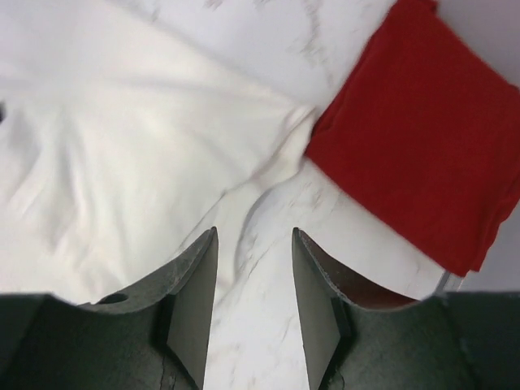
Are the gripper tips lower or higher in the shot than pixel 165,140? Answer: lower
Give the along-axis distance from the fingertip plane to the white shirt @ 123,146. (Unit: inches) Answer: 5.5
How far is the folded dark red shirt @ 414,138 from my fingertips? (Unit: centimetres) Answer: 24.6
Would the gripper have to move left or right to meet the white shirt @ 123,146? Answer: left
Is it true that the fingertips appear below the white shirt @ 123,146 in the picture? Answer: yes
